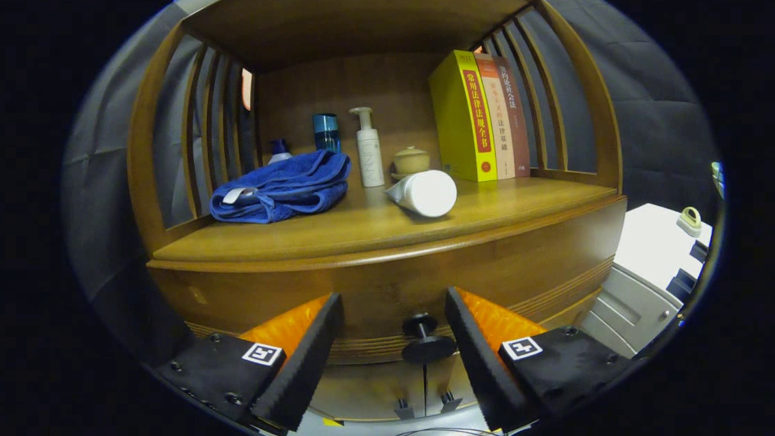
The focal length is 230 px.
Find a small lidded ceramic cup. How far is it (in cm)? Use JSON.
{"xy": [411, 158], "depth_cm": 41.6}
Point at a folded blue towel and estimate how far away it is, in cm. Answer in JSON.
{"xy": [283, 186], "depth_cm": 24.3}
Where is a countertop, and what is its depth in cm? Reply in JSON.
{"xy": [356, 226], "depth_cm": 18.3}
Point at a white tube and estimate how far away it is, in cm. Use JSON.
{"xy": [424, 192], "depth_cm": 16.5}
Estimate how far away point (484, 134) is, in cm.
33.0
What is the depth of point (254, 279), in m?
0.13
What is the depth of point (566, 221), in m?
0.15
